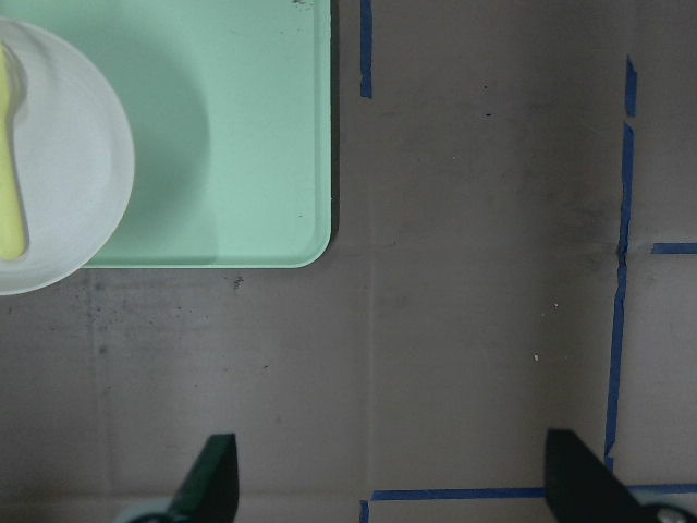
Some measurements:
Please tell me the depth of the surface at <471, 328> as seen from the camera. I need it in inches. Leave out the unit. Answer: 18.3
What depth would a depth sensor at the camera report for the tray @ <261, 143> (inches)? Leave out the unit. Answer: 17.4
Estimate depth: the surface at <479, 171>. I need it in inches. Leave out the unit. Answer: 17.7
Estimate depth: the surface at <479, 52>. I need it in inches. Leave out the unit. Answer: 17.2
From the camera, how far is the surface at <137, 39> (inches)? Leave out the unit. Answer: 16.8
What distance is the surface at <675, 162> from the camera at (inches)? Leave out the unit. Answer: 17.8
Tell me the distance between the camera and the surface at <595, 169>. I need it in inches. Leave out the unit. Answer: 17.8
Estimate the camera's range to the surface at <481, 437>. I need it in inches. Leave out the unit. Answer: 18.8
